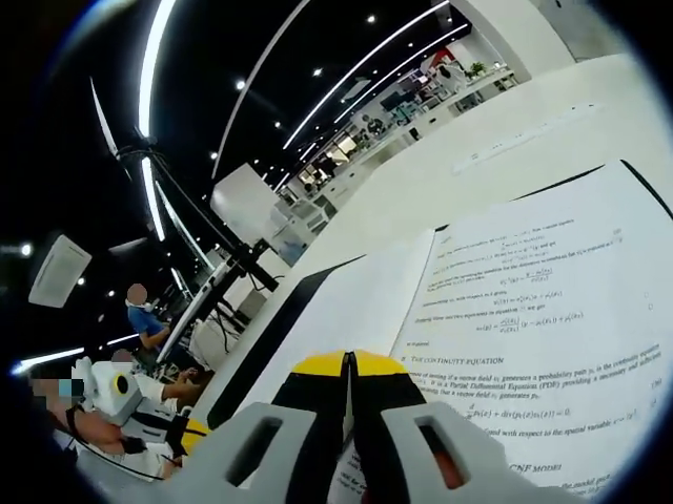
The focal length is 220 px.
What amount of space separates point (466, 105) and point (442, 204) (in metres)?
4.314

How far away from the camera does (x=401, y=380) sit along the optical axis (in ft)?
0.256

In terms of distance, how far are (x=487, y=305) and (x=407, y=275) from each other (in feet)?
0.282

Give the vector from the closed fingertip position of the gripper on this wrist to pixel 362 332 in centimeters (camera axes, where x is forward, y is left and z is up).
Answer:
(4.4, -1.0, 0.2)

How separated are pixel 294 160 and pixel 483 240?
5.926 metres

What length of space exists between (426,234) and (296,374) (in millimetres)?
177

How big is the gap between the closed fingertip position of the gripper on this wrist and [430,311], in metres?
0.058

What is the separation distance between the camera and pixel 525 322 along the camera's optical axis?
75 millimetres

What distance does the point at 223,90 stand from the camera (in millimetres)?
2172

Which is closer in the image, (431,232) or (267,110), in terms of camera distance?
(431,232)

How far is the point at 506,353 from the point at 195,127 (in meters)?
3.911

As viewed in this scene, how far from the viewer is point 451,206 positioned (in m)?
0.227

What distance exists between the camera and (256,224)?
4.059 metres

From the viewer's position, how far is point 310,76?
320.8cm

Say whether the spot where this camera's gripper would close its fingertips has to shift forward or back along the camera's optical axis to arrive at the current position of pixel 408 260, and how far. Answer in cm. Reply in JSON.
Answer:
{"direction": "forward", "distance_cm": 7.4}

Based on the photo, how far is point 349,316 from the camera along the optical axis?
0.204 meters

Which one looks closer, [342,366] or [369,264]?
[342,366]

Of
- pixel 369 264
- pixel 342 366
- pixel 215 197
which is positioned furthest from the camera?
pixel 215 197

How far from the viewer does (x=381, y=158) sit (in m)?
2.644

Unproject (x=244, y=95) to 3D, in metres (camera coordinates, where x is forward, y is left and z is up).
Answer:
(2.246, 1.402, 2.261)

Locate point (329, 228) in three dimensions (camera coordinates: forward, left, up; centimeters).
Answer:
(64.2, 4.5, 8.4)

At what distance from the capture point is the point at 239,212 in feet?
13.109

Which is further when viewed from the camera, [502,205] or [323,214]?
[323,214]

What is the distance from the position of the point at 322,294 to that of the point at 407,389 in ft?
0.760

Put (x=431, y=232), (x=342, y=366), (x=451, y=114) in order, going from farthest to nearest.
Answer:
(x=451, y=114) → (x=431, y=232) → (x=342, y=366)

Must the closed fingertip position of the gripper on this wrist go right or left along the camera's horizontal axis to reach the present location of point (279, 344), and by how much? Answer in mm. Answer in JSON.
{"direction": "left", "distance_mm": 92}

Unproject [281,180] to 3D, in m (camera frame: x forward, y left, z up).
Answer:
(5.344, 1.651, 1.994)
